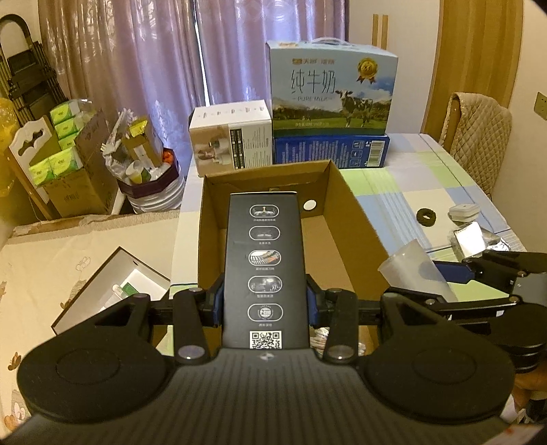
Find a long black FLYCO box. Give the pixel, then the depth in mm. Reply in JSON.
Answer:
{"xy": [265, 253], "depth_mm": 133}

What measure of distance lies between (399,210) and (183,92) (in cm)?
139.4

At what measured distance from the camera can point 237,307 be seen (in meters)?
0.117

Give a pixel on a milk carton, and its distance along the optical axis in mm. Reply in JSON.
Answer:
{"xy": [333, 85], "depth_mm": 459}

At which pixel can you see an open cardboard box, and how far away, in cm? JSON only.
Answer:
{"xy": [355, 225], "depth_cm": 34.8}

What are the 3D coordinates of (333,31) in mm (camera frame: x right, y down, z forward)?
(375, -1039, 1122)

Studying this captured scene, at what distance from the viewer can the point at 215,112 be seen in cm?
56.5

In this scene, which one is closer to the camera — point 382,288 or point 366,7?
point 382,288

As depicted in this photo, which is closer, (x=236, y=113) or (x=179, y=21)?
(x=236, y=113)

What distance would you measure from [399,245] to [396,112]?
2.392 feet

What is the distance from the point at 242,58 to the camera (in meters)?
1.264

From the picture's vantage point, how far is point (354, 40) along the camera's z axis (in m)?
1.081

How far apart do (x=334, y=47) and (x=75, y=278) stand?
3.392ft

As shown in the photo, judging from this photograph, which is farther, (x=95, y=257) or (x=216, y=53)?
(x=216, y=53)

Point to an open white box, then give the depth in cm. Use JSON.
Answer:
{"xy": [113, 287], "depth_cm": 65.8}

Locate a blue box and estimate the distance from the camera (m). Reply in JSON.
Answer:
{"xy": [331, 148], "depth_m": 0.564}

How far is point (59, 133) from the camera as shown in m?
0.919

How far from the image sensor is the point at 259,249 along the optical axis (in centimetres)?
13.5

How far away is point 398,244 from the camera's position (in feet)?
1.438

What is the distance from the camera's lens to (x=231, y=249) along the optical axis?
13.4 cm

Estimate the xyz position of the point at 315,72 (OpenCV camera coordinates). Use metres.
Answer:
(0.095, -0.283, 0.439)

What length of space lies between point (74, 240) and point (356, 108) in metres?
1.102
